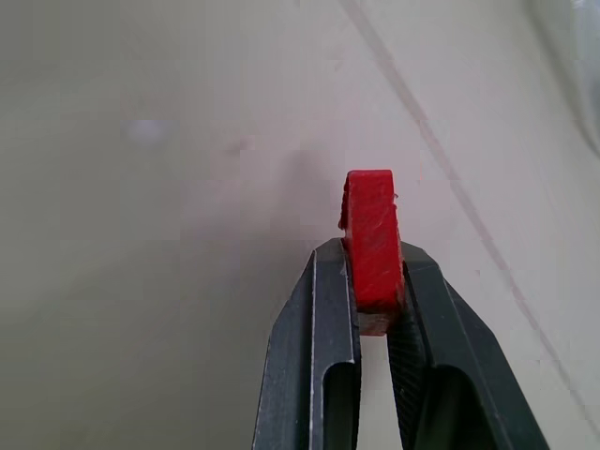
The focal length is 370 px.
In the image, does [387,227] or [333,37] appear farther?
[333,37]

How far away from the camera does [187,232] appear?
9.0 cm

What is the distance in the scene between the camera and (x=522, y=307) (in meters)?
0.16

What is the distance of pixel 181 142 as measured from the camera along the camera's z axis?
93 millimetres

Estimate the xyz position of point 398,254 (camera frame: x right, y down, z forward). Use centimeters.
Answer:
(2.1, 0.6, 7.5)

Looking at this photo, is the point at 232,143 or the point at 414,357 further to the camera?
the point at 232,143

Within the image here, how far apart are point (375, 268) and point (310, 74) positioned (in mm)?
77

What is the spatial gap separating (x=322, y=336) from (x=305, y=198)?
55 millimetres

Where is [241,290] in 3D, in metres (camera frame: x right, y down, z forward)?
(-0.014, 0.016, 0.093)

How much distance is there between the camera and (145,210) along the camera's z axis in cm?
8.6

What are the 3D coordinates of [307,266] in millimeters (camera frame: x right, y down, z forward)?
(3, 9, 82)

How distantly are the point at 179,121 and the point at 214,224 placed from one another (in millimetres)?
28

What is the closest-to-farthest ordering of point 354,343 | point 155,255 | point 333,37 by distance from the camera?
point 354,343
point 155,255
point 333,37

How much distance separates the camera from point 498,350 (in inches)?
2.46

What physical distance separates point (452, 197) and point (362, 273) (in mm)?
93

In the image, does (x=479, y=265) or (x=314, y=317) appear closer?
(x=314, y=317)

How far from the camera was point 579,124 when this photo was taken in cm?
24.4

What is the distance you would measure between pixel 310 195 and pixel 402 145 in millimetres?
52

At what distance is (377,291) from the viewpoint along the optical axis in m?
0.07

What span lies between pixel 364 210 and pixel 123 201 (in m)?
0.05

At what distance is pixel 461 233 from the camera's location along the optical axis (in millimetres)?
147

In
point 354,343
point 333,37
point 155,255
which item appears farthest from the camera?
point 333,37

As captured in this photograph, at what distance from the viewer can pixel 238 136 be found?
0.10 metres
